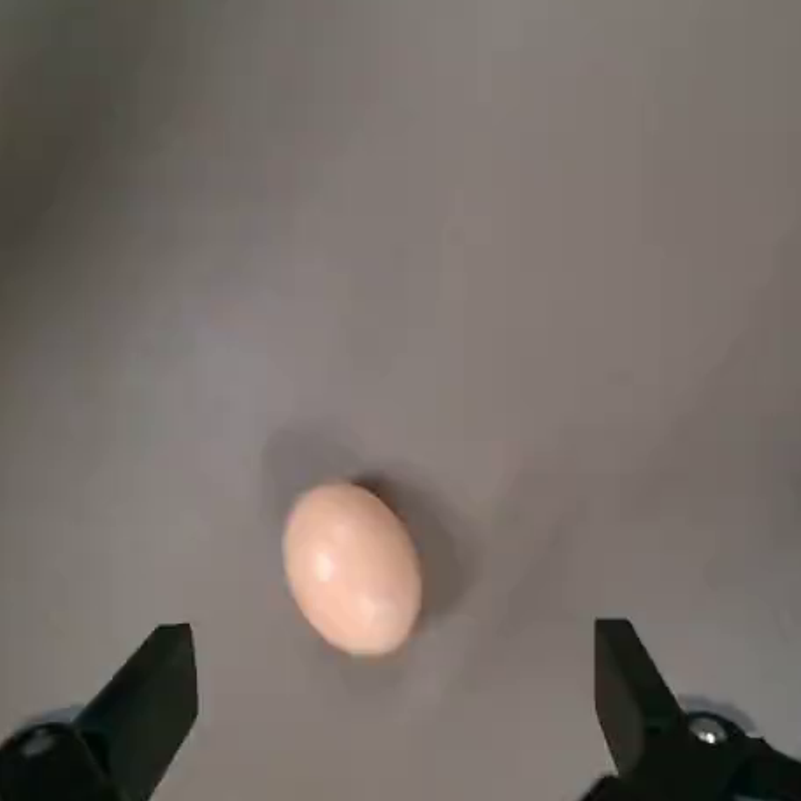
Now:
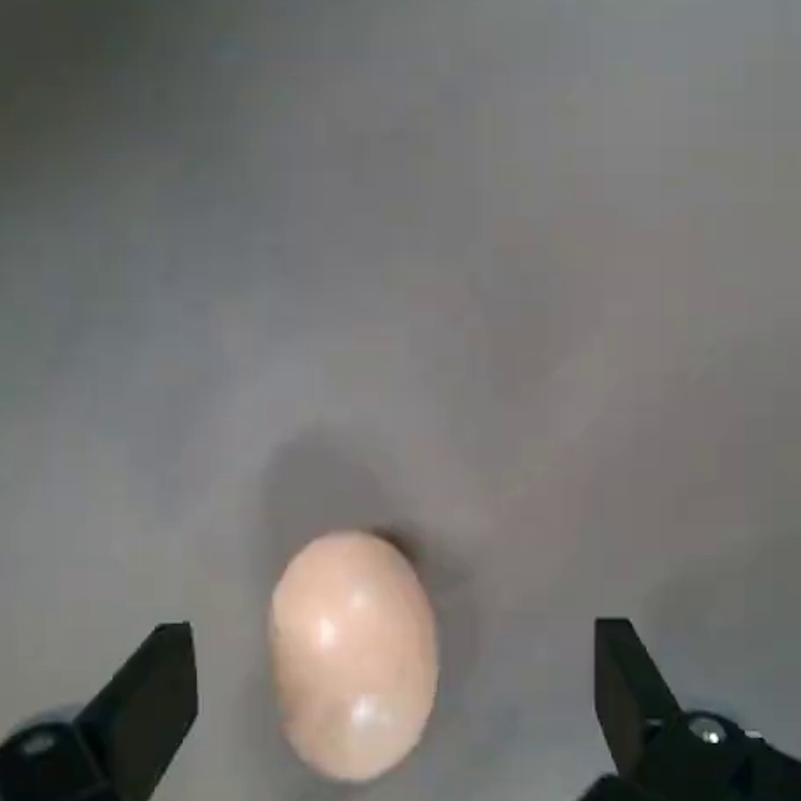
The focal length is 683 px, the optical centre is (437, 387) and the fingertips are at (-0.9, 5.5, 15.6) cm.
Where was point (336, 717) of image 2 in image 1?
[344, 611]
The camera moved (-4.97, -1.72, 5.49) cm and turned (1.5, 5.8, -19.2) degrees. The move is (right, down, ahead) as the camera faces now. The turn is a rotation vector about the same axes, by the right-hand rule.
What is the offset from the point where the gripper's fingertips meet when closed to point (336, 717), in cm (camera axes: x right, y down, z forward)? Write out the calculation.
Match in image 1: (344, 611)
Lens distortion: small
With the camera's turn undone = (344, 611) rotated by (-1.5, -5.8, 19.2) degrees = (198, 580)
Disparity in x = 198 - 336 = -138 px
Pixels from centre = 198 - 437 = -239 px
Depth = (focal length · move right - pixels from centre · move ahead) / disparity = (683 · (-4.97) - (-239) · 5.49) / (-138) = (-3394.51 - (-1312.11)) / (-138) = -2082.4 / (-138) = 15.1 cm
Right of the camera = (x - centre x) · depth / focal length = (336 - 437) · 15.1 / 683 = -2.2 cm
Down from the camera = (y - centre y) · depth / focal length = (717 - 387) · 15.1 / 683 = 7.3 cm
Offset = (right, down, depth) - fingertips = (-2.2, 7.3, 15.1) - (-0.9, 5.5, 15.6) = (-1.3, 1.8, -0.5) cm
Is that point where the fingertips would close? no
